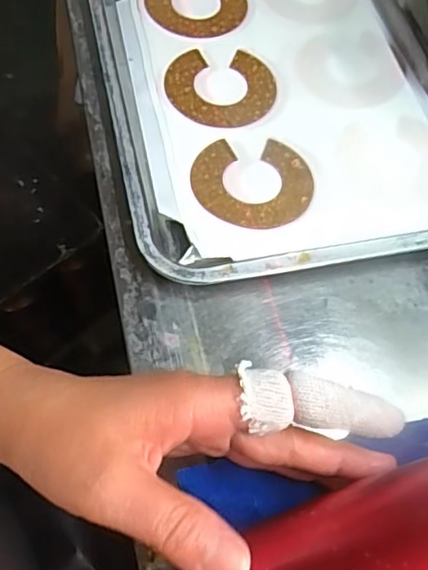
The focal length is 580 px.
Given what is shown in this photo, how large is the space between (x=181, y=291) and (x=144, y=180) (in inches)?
3.33

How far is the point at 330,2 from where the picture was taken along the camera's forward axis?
0.512 metres

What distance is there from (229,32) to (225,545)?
1.352 ft

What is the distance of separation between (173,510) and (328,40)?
16.46 inches

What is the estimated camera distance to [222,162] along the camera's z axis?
41.9 cm

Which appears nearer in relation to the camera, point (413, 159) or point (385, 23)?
point (413, 159)

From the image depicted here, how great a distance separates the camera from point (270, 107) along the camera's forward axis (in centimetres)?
44.8

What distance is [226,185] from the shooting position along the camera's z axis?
40.6 centimetres

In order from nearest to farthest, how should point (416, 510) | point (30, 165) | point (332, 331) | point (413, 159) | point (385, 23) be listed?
point (416, 510) → point (332, 331) → point (413, 159) → point (385, 23) → point (30, 165)

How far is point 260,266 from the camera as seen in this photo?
14.05 inches

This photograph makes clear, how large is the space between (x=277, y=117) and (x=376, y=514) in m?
0.313

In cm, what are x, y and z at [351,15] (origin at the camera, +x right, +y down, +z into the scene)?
(11.6, -22.6, 50.2)

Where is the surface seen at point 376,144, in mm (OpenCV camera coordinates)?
(121, -103, 436)

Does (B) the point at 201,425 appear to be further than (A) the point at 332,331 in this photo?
No

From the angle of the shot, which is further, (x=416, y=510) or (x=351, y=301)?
(x=351, y=301)

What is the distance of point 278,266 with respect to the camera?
0.357m

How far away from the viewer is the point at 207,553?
7.68 inches

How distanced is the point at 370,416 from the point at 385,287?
168 mm

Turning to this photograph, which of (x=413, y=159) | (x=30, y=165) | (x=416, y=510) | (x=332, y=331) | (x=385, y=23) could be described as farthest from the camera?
(x=30, y=165)

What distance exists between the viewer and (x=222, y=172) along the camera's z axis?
41.2 cm

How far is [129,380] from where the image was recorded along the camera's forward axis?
0.769 feet

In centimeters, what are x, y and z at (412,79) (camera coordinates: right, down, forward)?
(15.9, -16.3, 47.5)
